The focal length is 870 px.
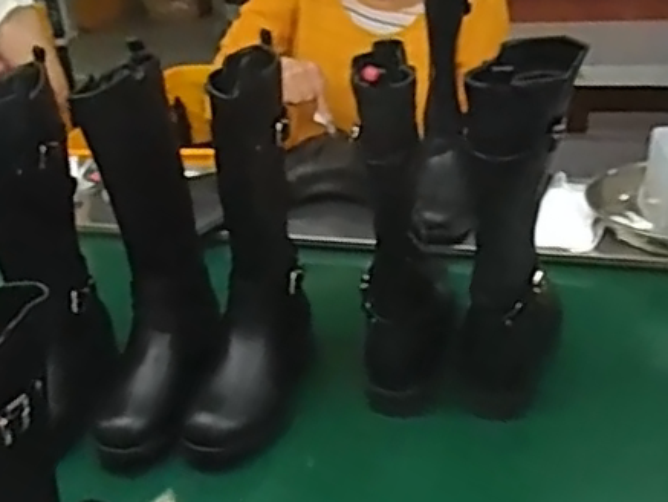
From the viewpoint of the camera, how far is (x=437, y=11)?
1107 millimetres

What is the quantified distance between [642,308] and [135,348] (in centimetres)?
63.6

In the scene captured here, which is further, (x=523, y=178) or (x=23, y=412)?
(x=523, y=178)

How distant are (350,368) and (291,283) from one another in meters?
0.10

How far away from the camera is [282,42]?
4.913 ft

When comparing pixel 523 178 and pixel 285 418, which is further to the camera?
pixel 285 418

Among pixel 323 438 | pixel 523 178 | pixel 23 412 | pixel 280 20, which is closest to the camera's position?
pixel 23 412

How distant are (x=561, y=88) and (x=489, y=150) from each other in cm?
8.2

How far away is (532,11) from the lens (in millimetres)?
2276

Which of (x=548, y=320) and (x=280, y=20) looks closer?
(x=548, y=320)

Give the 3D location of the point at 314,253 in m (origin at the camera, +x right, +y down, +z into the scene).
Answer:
(-0.026, 0.003, 1.151)

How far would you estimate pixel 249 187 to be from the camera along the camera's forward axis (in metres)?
0.83

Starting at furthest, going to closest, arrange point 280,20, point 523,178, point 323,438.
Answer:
point 280,20 → point 323,438 → point 523,178

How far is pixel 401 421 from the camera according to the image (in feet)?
2.83

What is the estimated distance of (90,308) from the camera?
3.062 feet

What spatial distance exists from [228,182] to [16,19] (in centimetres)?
97.4

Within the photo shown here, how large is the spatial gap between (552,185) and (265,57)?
1.727 feet

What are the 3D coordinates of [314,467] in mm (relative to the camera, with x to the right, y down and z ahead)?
(-19, 211, 854)

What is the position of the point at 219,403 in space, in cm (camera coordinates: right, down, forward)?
(-11.3, 15.0, 85.8)

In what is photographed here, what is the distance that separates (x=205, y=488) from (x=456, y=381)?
0.26 meters

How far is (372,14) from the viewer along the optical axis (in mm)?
1499

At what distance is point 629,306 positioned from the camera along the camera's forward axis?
44.06 inches
